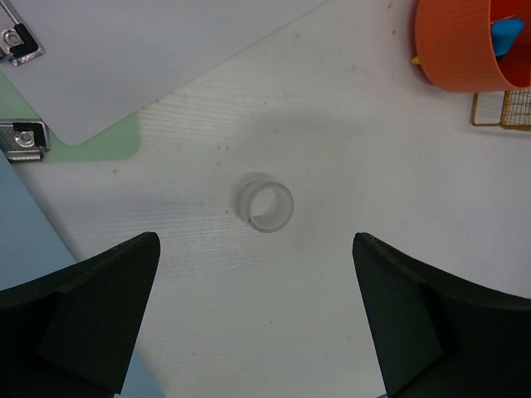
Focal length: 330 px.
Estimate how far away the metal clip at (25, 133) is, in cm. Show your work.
True span ≈ 2.7 cm
Edge pixels: (25, 119), (25, 160)
Span in pixels = 160 − 119 = 41 px
Depth = focal length × true span ÷ span in pixels = 330 × 2.7 ÷ 41 = 21.7 cm
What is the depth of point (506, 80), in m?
0.349
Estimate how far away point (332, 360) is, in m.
0.413
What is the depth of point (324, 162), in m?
0.346
